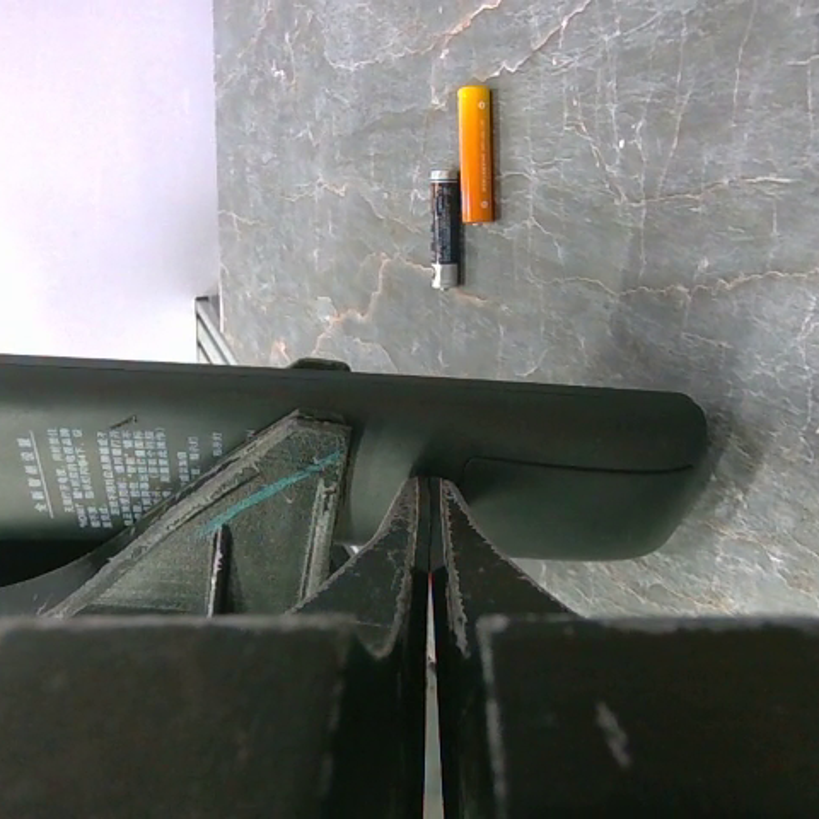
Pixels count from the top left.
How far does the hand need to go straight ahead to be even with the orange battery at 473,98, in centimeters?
Estimated 13.1 centimeters.

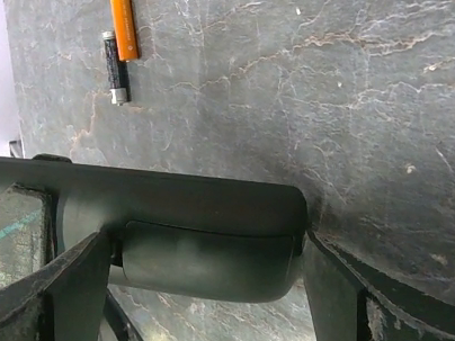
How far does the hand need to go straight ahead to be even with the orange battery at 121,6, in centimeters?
Estimated 14.3 centimeters.

